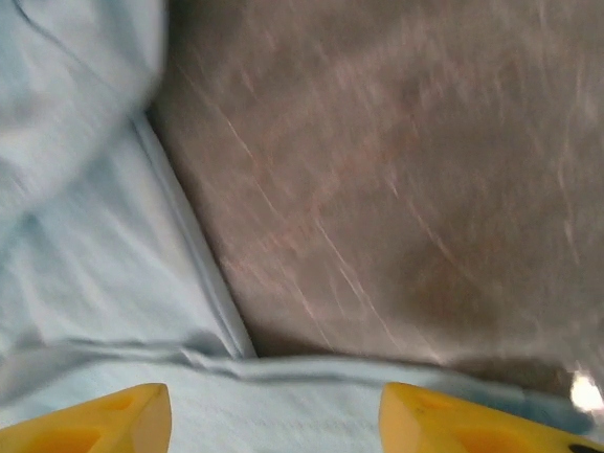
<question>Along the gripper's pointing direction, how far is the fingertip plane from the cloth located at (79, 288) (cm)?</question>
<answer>6.0 cm</answer>
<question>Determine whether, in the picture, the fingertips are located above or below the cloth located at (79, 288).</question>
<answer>below</answer>
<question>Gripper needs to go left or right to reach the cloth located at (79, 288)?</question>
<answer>left</answer>
